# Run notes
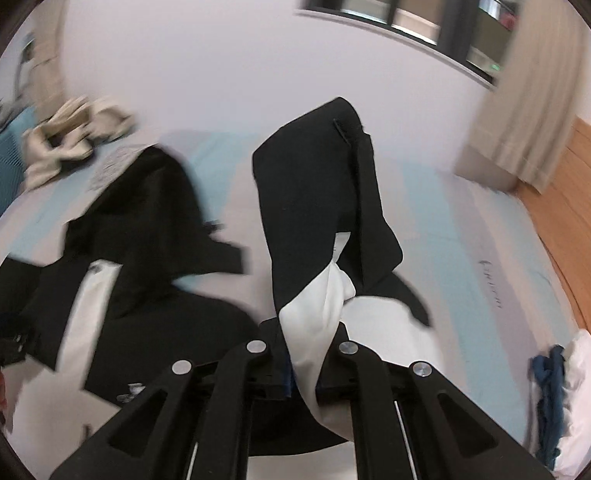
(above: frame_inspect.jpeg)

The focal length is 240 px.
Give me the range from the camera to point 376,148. around 682 millimetres
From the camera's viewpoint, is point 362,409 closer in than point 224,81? yes
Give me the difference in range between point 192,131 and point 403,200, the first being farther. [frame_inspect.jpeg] around 91 millimetres
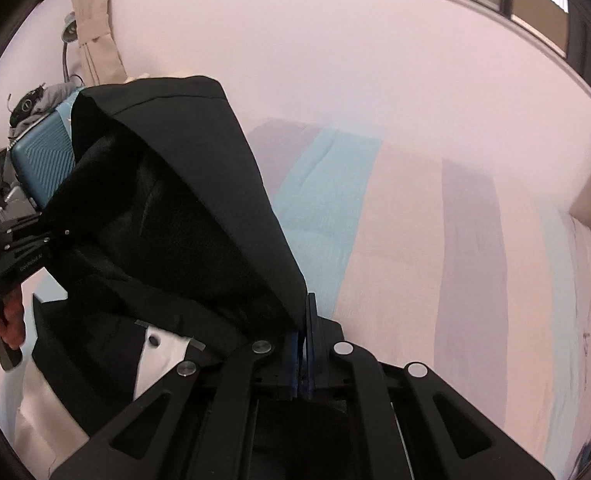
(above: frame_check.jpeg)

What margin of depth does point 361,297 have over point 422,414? around 244 millimetres
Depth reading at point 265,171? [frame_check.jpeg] around 431 millimetres
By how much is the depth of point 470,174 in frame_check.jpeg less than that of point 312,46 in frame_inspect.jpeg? 68 millimetres
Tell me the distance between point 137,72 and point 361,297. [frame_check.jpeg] around 947 millimetres
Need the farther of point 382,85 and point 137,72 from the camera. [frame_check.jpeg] point 137,72
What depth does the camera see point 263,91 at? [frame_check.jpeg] around 519 millimetres
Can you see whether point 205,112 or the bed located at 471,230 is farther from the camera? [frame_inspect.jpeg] point 205,112
